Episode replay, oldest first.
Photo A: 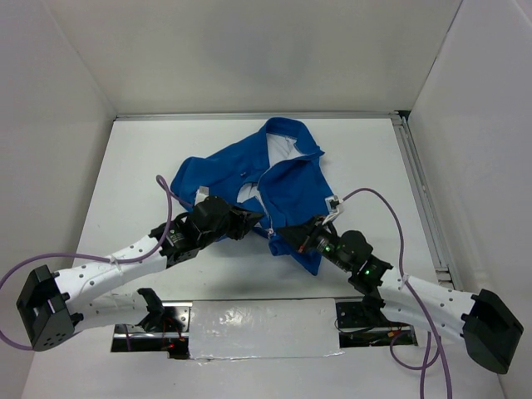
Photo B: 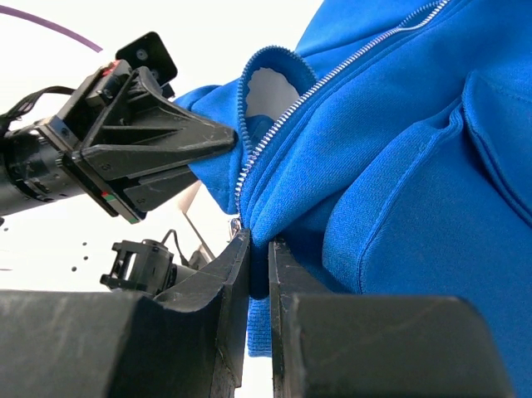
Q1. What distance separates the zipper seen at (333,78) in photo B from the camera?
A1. around 15.2 cm

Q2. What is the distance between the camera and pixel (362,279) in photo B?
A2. around 12.2 cm

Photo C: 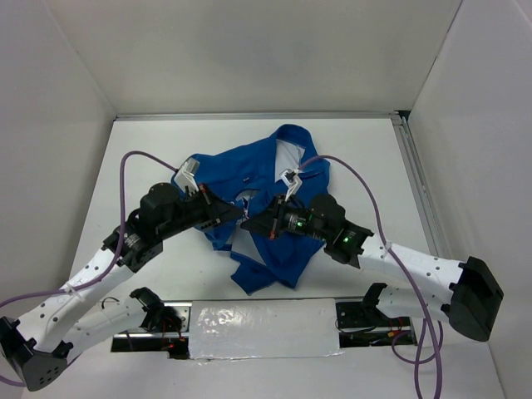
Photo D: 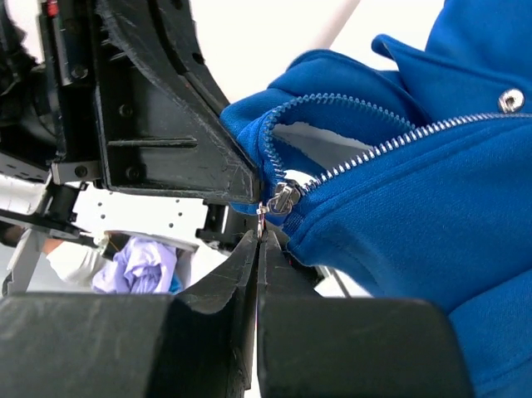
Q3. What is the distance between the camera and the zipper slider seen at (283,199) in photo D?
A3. around 12.0 cm

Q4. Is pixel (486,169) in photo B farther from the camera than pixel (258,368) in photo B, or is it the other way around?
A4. pixel (258,368) in photo B

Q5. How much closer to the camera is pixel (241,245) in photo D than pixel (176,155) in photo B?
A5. 5.3 cm

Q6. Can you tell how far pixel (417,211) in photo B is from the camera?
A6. around 13.5 cm

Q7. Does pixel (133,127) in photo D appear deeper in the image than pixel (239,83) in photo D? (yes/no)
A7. no

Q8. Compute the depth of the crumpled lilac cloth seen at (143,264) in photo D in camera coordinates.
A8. around 70.5 cm

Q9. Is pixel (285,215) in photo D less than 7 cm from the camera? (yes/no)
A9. no

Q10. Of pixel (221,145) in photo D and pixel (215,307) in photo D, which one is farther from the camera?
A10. pixel (221,145) in photo D

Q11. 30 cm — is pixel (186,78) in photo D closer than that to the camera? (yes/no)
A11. yes

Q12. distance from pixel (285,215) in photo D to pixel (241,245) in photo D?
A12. around 2.0 cm

